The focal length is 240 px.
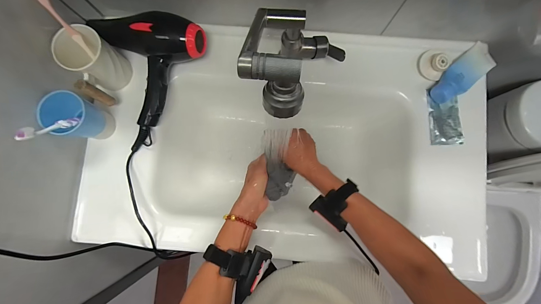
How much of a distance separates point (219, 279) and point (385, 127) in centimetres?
41.7

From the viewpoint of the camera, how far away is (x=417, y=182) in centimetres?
47.3

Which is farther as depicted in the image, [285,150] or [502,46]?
[502,46]

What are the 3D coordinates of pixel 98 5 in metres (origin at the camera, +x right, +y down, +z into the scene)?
(-0.319, -0.272, 0.450)

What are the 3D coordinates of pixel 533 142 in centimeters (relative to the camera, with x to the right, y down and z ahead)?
(56.2, -1.9, 52.1)

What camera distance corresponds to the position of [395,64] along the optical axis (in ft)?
1.60

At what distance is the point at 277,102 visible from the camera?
277 millimetres

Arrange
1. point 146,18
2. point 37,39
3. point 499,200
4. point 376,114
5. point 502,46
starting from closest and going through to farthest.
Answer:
point 37,39 < point 146,18 < point 376,114 < point 502,46 < point 499,200

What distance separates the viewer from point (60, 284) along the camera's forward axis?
1.457 ft

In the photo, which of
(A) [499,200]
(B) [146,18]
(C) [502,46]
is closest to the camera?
(B) [146,18]

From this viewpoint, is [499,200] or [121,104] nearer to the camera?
[121,104]

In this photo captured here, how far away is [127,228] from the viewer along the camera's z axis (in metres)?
0.49

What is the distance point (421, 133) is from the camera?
0.47 meters

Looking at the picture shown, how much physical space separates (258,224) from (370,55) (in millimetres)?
417

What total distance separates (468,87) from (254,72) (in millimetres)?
447

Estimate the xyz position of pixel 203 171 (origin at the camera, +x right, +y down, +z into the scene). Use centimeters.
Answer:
(-15.7, 4.6, 57.1)

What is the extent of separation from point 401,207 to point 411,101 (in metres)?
0.21

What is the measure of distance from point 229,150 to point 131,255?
0.37 metres

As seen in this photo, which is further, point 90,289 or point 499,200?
point 499,200

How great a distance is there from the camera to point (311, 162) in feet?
1.36

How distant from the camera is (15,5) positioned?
1.112ft

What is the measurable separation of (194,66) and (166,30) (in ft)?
0.26

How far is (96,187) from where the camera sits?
0.46m
